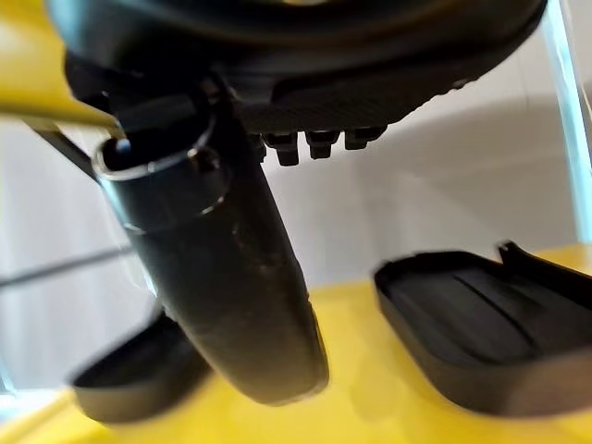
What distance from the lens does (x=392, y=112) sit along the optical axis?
0.061 metres

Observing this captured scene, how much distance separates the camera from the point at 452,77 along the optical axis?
0.049 metres

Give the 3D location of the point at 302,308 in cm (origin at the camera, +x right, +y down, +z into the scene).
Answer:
(0.2, 2.2, 7.7)

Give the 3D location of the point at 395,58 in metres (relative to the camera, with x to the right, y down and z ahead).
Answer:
(0.016, -0.028, 0.046)

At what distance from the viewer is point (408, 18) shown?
4.0 cm

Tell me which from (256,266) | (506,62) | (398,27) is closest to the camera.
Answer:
(398,27)

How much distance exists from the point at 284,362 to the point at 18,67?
21.5 centimetres

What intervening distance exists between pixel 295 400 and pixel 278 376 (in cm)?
1.7

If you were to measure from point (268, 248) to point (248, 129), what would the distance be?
2.8 cm

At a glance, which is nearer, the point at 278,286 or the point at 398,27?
the point at 398,27

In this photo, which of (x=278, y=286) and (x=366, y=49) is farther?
(x=278, y=286)

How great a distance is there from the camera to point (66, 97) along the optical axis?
17.7 centimetres

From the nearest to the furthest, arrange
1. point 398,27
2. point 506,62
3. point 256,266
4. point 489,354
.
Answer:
point 398,27 < point 256,266 < point 489,354 < point 506,62

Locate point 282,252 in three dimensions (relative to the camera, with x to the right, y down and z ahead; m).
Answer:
(-0.003, 0.006, 0.067)

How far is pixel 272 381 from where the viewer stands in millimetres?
82

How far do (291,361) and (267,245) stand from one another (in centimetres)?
3.8

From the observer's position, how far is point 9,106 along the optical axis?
169mm

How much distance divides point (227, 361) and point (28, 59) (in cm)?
20.1

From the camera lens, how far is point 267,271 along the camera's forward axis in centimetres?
6.4

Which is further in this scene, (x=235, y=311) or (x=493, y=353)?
(x=493, y=353)

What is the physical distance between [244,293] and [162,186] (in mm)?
29

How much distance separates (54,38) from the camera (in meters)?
0.151

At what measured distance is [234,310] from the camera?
66mm
